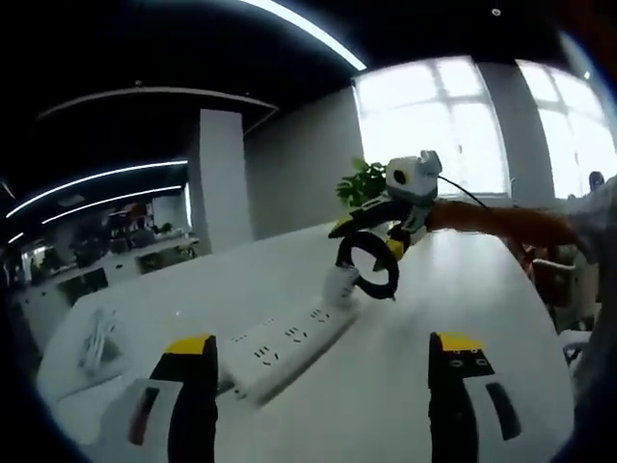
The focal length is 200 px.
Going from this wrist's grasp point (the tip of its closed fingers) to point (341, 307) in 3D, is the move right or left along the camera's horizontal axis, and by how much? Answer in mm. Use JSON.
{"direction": "right", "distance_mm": 35}

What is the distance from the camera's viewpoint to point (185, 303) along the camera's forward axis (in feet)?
1.225

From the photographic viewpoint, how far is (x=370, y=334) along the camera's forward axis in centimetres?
23.8

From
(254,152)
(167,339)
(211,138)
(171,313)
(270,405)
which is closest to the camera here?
(270,405)

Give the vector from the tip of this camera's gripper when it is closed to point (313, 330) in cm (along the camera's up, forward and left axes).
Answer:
(-5.3, 9.9, 0.2)

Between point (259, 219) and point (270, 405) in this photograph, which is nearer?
point (270, 405)

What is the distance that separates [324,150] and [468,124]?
192.8 cm

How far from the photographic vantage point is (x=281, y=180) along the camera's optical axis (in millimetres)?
3232

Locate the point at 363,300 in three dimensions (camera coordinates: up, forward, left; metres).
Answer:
(-0.099, 0.330, -0.078)

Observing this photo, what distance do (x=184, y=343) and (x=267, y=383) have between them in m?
0.112

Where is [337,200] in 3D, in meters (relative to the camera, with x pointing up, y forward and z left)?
(0.564, 2.701, -0.270)

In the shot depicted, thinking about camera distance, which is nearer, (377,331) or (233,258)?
(377,331)

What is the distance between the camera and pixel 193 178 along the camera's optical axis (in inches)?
99.73

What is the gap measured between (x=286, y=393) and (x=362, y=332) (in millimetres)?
129

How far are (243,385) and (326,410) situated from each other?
7.7 centimetres

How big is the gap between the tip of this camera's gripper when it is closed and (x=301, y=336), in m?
0.104

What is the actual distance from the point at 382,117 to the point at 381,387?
8.611ft

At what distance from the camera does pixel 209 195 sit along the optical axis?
249.7cm

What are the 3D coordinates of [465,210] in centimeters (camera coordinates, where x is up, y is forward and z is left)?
(5.5, 28.7, -25.8)

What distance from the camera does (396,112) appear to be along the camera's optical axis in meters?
1.933

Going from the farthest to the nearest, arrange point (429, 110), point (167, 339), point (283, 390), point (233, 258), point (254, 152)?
point (254, 152), point (429, 110), point (233, 258), point (167, 339), point (283, 390)

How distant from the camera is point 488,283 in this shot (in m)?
0.284

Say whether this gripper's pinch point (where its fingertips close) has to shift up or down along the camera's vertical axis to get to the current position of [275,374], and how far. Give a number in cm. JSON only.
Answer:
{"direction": "down", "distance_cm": 7.7}

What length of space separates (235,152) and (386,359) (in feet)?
10.636

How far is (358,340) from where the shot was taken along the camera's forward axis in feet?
0.753

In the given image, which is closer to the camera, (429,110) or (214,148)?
(429,110)

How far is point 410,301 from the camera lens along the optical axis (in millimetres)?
299
